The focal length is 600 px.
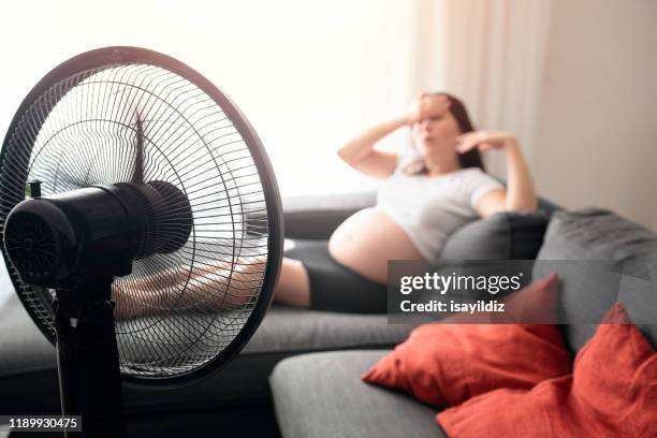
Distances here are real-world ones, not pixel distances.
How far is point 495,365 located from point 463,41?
1.55 meters

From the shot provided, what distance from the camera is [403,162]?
1.75 meters

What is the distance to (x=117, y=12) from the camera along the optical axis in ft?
6.98

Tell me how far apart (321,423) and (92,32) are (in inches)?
66.2

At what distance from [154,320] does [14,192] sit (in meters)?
0.24

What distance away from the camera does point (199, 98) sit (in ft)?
2.02

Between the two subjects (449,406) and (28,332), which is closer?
(449,406)

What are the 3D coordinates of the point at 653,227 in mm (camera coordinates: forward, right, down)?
(2691, 1455, 36)

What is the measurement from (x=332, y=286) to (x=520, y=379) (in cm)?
59

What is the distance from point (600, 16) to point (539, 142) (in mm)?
552

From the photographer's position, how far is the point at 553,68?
249 centimetres

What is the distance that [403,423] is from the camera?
3.43 feet

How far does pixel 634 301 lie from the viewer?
3.31ft

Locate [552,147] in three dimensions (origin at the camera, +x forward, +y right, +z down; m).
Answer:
(2.58, 0.96, -0.31)

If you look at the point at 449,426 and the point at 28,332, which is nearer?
the point at 449,426

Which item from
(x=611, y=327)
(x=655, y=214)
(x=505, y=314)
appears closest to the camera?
(x=611, y=327)

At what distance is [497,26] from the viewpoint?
231cm

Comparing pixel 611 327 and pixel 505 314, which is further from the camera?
pixel 505 314

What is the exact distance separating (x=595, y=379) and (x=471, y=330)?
0.27m

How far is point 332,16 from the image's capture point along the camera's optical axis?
224cm

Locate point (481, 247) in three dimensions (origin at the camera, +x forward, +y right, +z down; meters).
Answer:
(1.39, 0.35, 0.07)

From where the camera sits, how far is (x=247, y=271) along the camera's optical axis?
65 centimetres

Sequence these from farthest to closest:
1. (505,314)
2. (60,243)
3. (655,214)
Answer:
(655,214) → (505,314) → (60,243)
